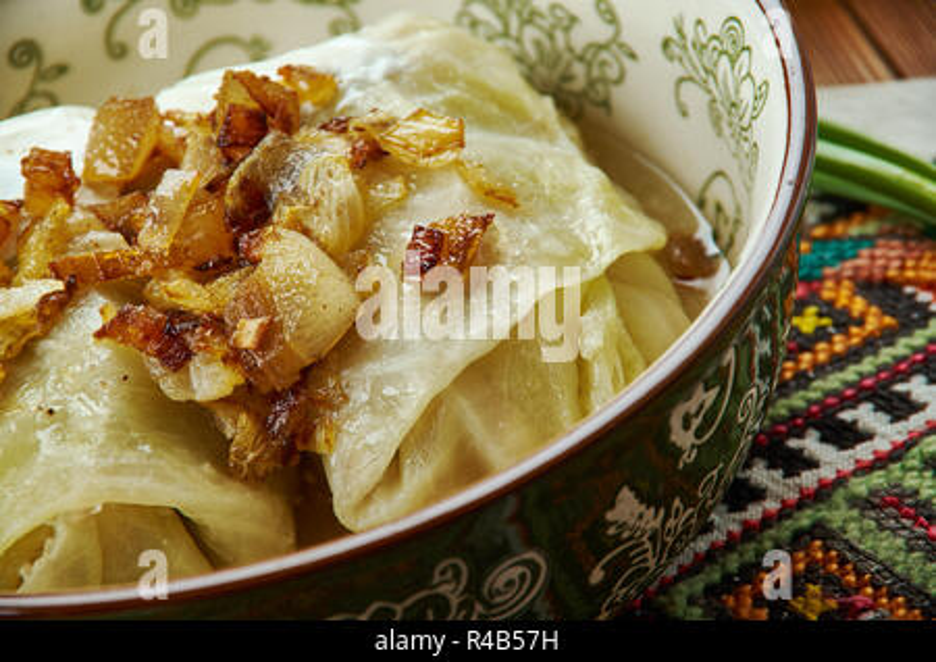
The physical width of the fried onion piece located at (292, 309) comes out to 0.8in.
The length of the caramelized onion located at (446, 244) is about 0.6in.
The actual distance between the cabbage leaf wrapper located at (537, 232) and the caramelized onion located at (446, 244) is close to 0.9in.
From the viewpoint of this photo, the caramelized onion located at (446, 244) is 10.5in away.
